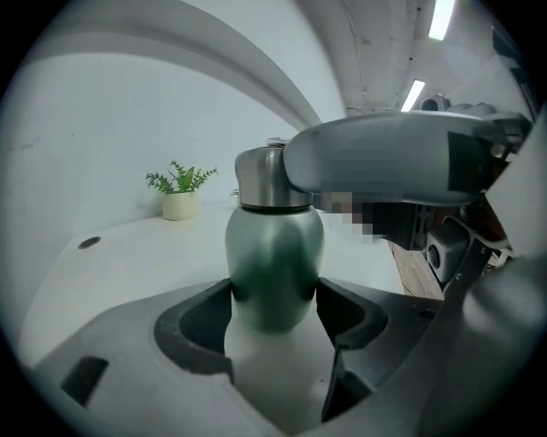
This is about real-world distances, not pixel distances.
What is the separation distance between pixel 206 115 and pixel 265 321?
2.110 ft

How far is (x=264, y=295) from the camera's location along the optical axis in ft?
0.225

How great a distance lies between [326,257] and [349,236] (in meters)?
0.121

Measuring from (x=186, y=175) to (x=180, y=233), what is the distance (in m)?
0.215

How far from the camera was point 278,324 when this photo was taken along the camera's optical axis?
0.078 metres

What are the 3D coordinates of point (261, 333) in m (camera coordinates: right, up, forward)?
(-0.010, -0.096, 0.085)

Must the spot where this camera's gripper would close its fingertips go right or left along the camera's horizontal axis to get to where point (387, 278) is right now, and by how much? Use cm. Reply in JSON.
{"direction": "right", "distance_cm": 16.1}

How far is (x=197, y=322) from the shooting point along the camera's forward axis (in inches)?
1.71

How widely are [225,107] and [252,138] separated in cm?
21.8

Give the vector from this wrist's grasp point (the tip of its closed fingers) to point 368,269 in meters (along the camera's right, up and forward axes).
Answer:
(0.143, -0.029, 0.058)

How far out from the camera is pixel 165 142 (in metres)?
0.321

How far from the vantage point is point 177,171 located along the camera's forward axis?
338 mm

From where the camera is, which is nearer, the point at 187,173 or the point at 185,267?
the point at 185,267

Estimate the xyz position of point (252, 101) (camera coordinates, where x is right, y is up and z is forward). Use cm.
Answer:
(-11.2, 63.7, 55.8)

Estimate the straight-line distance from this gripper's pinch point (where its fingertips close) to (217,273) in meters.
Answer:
0.095

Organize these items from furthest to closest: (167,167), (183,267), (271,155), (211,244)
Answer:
(167,167) → (211,244) → (183,267) → (271,155)

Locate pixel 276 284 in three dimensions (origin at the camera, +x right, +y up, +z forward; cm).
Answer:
(0.2, -3.7, 6.5)

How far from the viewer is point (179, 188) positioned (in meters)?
0.347

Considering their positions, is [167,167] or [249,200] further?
[167,167]

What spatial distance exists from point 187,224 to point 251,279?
32.7cm

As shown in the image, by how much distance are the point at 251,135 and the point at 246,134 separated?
0.130 ft

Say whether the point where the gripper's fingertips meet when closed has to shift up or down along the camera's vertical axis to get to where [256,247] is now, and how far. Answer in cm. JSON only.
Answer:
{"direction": "up", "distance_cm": 3.9}

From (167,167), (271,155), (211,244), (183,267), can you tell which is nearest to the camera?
(271,155)

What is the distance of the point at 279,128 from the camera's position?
81.1cm

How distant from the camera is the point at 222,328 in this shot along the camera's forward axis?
63 millimetres

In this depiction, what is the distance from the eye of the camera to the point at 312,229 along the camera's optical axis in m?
0.065

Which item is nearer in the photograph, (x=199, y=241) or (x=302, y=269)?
(x=302, y=269)
